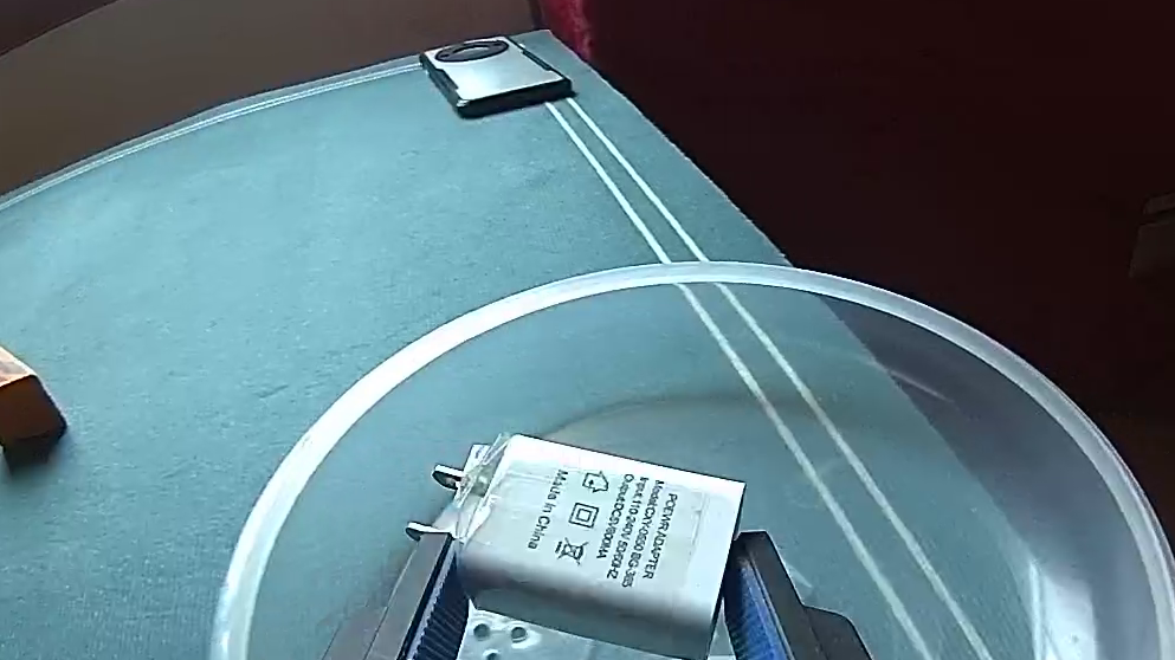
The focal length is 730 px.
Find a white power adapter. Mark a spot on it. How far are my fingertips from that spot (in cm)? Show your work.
Where the fingertips would meet: at (607, 561), depth ≈ 12.9 cm
White power adapter: at (573, 539), depth ≈ 11.4 cm
Ahead = object depth − fingertip depth = 11.4 − 12.9 = -1.5 cm
Right of the fingertips ≈ -0.6 cm
Down from the fingertips ≈ -0.8 cm
Total distance = √(ahead² + right² + down²) = √((-1.5)² + (-0.6)² + (-0.8)²) = 1.8 cm
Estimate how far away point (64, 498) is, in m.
0.217
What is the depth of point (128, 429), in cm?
24.3
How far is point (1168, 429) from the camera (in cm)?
100.2
